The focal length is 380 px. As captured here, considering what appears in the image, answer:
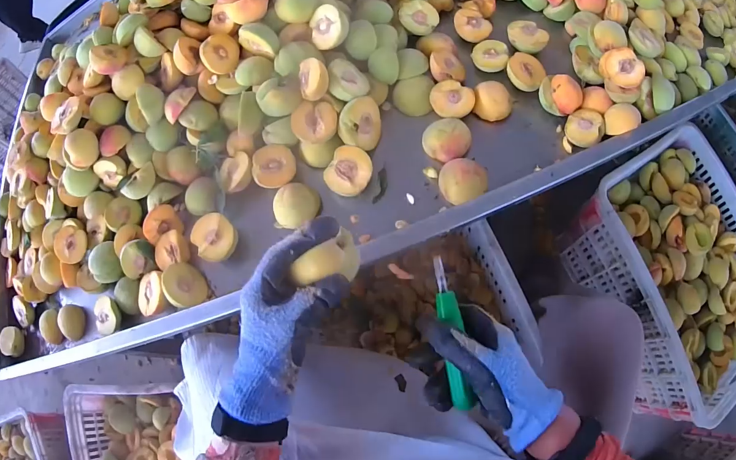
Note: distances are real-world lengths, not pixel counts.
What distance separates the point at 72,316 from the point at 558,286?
3.285ft

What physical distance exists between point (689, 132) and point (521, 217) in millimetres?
473

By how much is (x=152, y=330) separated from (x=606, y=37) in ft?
2.50

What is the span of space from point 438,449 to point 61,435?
91.1 cm

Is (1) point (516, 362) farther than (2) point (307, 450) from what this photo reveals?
No

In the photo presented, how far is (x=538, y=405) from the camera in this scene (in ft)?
0.85

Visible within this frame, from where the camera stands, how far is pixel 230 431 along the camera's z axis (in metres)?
0.26

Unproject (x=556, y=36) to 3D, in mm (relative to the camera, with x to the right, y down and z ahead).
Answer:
(351, -347, 560)

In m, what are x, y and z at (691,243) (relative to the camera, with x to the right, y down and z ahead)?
(0.599, 0.032, 0.500)

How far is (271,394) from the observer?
277 mm

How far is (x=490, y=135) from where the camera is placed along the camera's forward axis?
505mm

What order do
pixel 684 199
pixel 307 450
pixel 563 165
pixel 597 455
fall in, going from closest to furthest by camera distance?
pixel 597 455 < pixel 307 450 < pixel 563 165 < pixel 684 199

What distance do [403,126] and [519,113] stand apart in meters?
0.17

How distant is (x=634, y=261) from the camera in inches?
20.51

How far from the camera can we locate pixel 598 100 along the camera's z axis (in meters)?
0.45

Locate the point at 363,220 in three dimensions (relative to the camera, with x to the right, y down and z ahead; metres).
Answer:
(-0.006, -0.012, 0.474)

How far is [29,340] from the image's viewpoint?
0.49 m

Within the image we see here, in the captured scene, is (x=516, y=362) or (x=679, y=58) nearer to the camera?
(x=516, y=362)

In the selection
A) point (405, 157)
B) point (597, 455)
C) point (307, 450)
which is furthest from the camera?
point (405, 157)

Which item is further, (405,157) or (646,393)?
(646,393)

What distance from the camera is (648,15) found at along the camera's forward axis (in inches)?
17.60

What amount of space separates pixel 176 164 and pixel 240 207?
0.12 m

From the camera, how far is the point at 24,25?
138.6 cm
